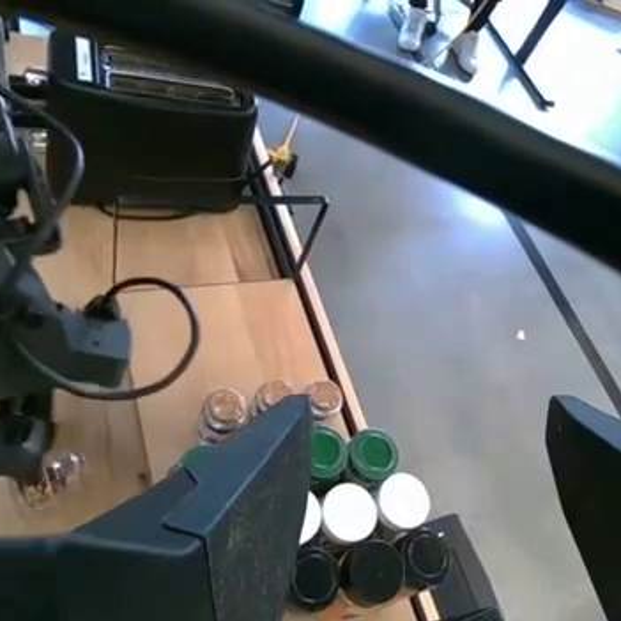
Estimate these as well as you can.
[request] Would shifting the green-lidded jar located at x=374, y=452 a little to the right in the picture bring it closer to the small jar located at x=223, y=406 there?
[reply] no
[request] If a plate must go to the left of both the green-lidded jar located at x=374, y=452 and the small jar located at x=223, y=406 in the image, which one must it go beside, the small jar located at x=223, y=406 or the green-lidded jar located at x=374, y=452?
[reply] the small jar
